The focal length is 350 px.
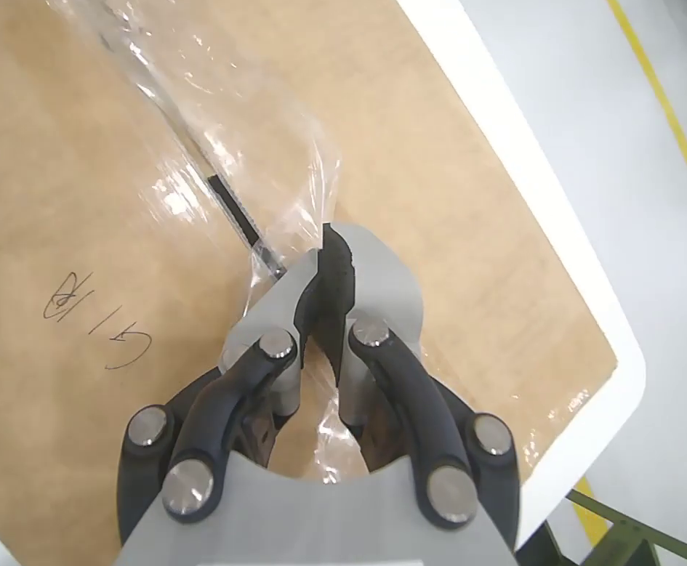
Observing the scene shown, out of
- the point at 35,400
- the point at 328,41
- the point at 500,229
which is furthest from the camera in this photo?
the point at 500,229

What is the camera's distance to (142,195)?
4.55 inches

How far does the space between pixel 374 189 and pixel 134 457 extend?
119 mm

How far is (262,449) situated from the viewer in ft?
0.280

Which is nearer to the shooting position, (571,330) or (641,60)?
(571,330)

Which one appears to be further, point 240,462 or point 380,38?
point 380,38

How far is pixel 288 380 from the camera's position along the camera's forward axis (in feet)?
0.280

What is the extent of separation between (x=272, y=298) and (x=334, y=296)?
0.064 feet

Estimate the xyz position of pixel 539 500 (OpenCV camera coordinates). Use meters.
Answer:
(0.204, 0.229, 0.378)

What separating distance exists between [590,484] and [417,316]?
1.611m

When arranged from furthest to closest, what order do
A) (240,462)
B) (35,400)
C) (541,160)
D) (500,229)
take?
(541,160) > (500,229) > (35,400) > (240,462)

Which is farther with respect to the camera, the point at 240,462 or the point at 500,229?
the point at 500,229

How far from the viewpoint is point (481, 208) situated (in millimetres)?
161

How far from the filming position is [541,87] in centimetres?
124.6

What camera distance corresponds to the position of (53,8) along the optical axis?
0.104m

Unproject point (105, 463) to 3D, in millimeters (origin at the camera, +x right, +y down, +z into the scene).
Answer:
(-79, 60, 114)

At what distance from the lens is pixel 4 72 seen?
10.0 centimetres

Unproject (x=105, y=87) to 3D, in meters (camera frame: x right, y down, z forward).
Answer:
(-0.085, -0.069, 0.111)

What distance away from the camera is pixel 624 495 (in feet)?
4.364

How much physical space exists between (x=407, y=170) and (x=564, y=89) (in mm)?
1580

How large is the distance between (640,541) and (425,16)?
0.965 metres

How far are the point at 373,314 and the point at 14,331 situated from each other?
114 millimetres

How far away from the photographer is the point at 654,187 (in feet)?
4.775
